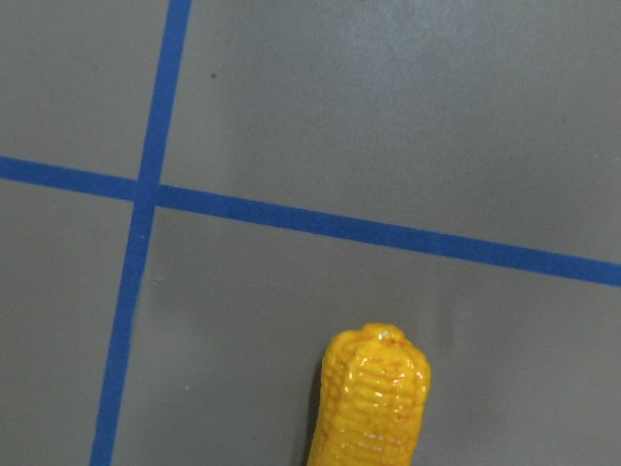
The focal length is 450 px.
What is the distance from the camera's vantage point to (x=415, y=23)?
0.644 feet

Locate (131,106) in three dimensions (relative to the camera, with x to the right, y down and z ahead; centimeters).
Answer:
(-8.1, -5.6, 20.2)

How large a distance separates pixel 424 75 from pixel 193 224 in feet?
0.401

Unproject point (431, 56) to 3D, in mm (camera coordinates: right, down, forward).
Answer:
(53, -77, 196)

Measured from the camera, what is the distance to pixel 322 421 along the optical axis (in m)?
0.170

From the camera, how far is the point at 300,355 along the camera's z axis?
0.202 metres

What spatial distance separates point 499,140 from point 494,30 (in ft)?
0.157

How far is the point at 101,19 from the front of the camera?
0.660 feet

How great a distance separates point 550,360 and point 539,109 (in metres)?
0.111

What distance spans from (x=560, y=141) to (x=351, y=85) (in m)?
0.094

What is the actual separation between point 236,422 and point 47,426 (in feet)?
0.292

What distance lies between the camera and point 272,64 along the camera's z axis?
7.83 inches

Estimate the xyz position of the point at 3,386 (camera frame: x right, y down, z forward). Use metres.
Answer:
(-0.143, 0.073, 0.208)

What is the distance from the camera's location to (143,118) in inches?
7.94

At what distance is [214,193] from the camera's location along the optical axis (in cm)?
20.1

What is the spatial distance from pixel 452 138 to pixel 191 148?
0.116 m

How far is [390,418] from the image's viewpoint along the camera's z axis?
0.161 meters

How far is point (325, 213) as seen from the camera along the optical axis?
200 millimetres
